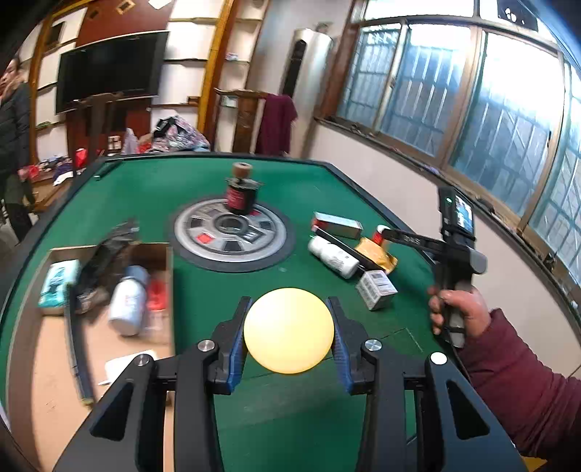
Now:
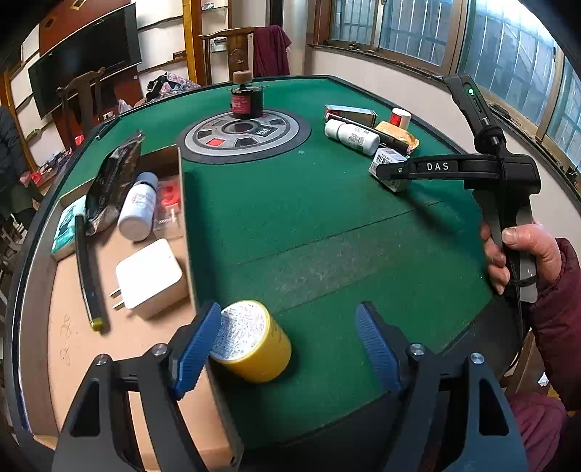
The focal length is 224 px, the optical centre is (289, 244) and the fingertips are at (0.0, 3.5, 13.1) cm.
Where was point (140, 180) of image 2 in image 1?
[131, 275]
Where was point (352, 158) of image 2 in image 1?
[329, 281]
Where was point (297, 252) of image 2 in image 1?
[264, 380]
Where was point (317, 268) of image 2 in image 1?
[279, 395]
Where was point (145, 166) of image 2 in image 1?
[137, 256]
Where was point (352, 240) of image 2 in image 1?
[314, 373]
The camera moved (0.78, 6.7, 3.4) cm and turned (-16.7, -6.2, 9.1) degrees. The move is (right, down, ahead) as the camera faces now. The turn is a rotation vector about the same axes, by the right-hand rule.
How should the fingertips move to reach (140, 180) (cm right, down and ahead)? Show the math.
Match in image 1: (131, 275)
Lens distortion: too large to triangulate
Depth: about 19.3 cm
Right of the camera: about -16.0 cm
Down from the camera: about -6.9 cm
Offset = (right, down, depth) - fingertips = (-16.0, -6.9, 19.3) - (0.0, 3.5, 13.1) = (-16.0, -10.4, 6.2) cm
Between the fingers? no
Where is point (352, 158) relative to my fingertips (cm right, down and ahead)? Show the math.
Match in image 1: (329, 281)
Lens distortion: too large to triangulate
Depth: about 28.3 cm
Right of the camera: about 8.6 cm
Down from the camera: about -11.8 cm
Offset = (right, down, depth) - fingertips = (8.6, -11.8, 28.3) - (0.0, 3.5, 13.1) = (8.6, -15.3, 15.2) cm
Between the fingers? no
